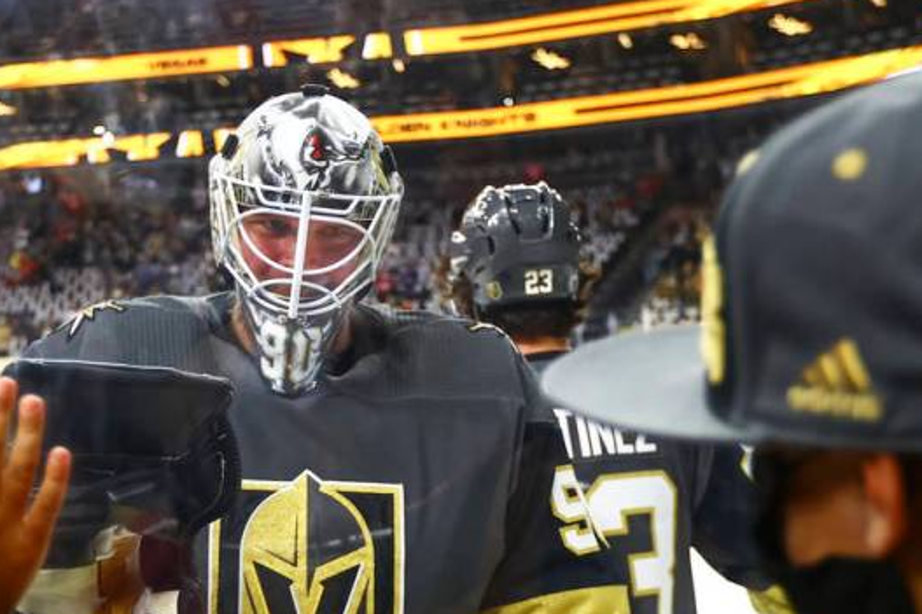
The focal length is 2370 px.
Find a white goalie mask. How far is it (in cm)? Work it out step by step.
Position in the image: (301, 226)
Endpoints: (287, 394), (312, 86)
Apparent span = sqrt((312 - 287)^2 + (394 - 86)^2) = 309 px
True span: about 34.9 cm
Depth = focal length * true span / apparent span = 2370 * 34.9 / 309 = 267.7 cm
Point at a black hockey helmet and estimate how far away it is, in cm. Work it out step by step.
Position in the image: (516, 251)
Endpoints: (452, 286), (574, 221)
Apparent span = sqrt((574 - 452)^2 + (286 - 221)^2) = 138 px
True span: about 20.5 cm
Depth = focal length * true span / apparent span = 2370 * 20.5 / 138 = 352.1 cm
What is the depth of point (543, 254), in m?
3.472
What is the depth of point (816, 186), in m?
1.768
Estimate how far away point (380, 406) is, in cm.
261.0
